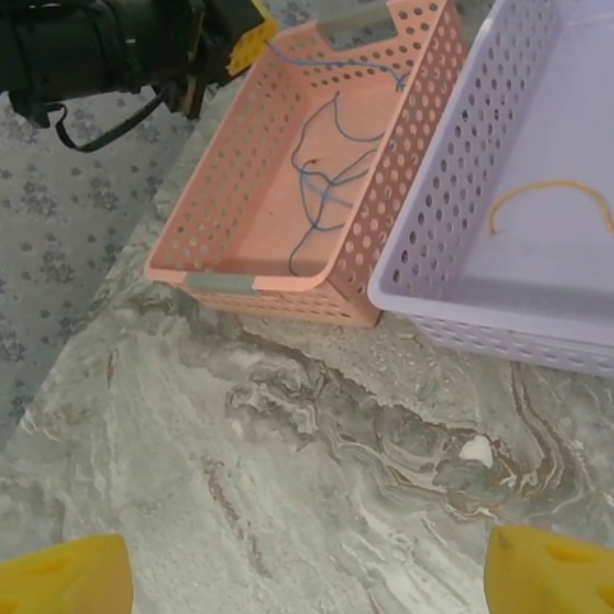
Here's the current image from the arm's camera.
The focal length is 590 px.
- claw tip to the pink basket at 270,281 distance: 33.2 centimetres
- fingertips to the purple basket at 451,138 along approach axis: 34.6 centimetres
- finger alignment to the purple basket at 451,138: 10.1 centimetres right, 2.2 centimetres up
